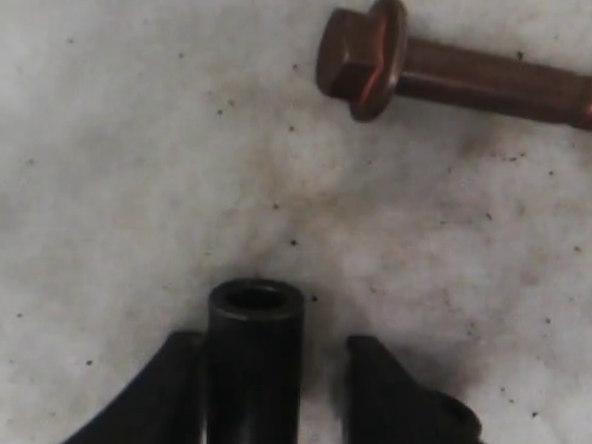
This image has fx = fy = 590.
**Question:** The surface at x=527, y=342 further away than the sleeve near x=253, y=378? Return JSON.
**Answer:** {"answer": true}

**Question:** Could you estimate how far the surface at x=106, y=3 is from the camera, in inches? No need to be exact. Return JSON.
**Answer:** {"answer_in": 4}

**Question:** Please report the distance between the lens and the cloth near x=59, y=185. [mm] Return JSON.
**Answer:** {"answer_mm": 105}

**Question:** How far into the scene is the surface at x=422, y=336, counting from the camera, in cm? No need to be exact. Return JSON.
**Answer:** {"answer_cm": 12}

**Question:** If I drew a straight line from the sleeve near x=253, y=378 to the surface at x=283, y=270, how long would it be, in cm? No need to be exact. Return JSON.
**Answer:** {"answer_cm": 2}

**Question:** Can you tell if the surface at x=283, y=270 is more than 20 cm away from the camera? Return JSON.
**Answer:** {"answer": false}

